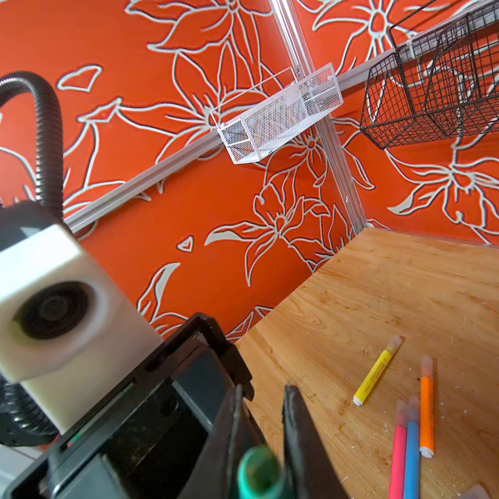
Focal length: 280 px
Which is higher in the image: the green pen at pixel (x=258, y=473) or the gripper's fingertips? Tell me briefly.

In the image, the gripper's fingertips appear higher than the green pen at pixel (x=258, y=473).

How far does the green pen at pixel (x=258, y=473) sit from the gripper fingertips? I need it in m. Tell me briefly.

It's 0.034 m.

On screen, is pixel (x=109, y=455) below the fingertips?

Yes.

